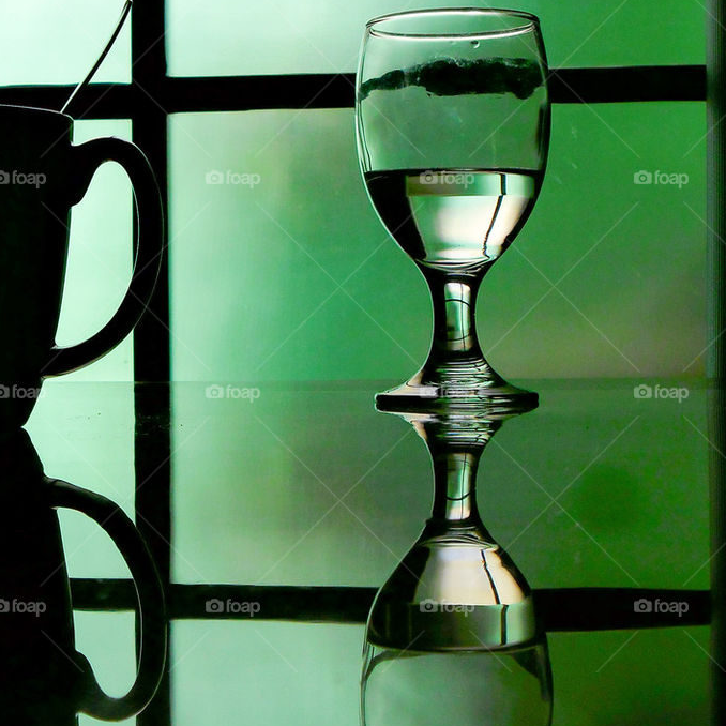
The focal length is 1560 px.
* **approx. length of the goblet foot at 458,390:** 6 centimeters.
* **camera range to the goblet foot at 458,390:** 62 centimeters.
